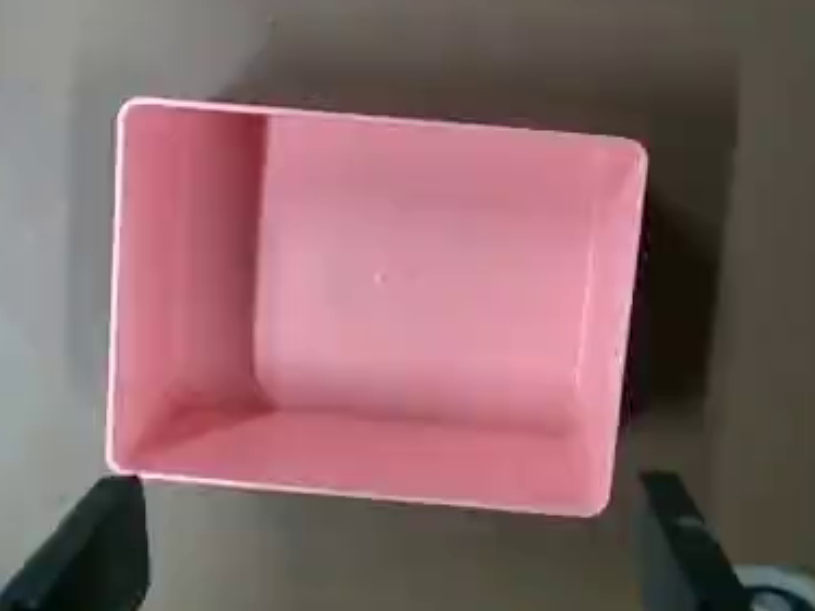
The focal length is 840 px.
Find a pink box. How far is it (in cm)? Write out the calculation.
Pixel: (374, 305)
Edges: (352, 495), (385, 118)
Size in the image = sqrt((385 - 352)**2 + (495 - 118)**2) = 378 px
True size ~ 25.7 cm
Distance = focal length * true size / size in the image = 840 * 25.7 / 378 = 57.1 cm
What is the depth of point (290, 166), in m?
0.611
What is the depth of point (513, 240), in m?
0.614
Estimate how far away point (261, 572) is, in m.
0.644
